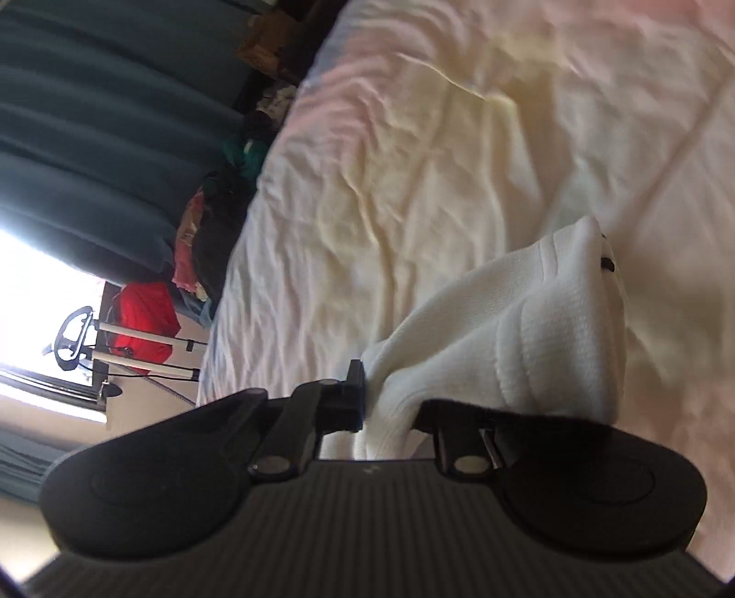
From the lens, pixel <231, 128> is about 1368mm away.
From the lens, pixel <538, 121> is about 244mm away.
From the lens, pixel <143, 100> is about 1085mm away.
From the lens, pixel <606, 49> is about 199mm away.
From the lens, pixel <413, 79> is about 383mm away.
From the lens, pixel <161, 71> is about 1092mm away.
